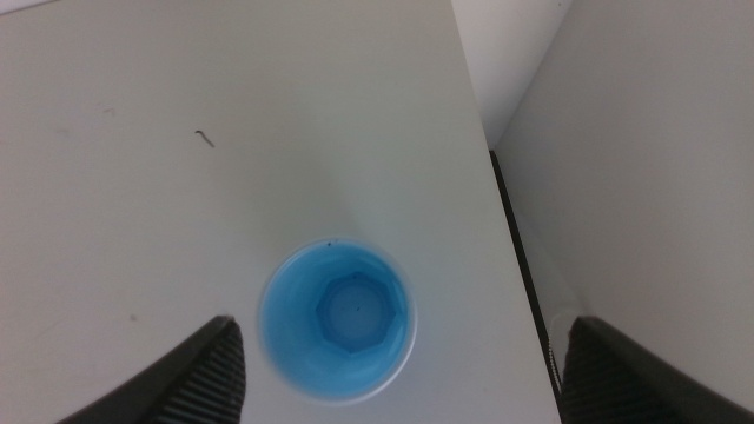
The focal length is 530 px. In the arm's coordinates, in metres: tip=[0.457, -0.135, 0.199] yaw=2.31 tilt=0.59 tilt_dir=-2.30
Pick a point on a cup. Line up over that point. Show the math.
Cup: pixel (338, 320)
Spot straight below the gripper: (411, 350)
Offset right in the picture ≈ -0.042 m
Offset up in the picture ≈ 0.016 m
Picture right, in the arm's axes = (cos(yaw), sin(yaw)) = (cos(2.31), sin(2.31)) = (-0.674, 0.739)
Picture up, in the arm's axes = (-sin(yaw), cos(yaw)) = (-0.739, -0.674)
Move = offset right * picture right + offset up * picture up = -0.042 * (-0.674, 0.739) + 0.016 * (-0.739, -0.674) = (0.016, -0.042) m
Target = tip + move = (0.457, -0.135) + (0.016, -0.042) = (0.473, -0.177) m
Length of the move = sqrt(0.016^2 + (-0.042)^2) = 0.045 m
Already lined up (within 0.02 m)? 0.045 >= 0.02, so no
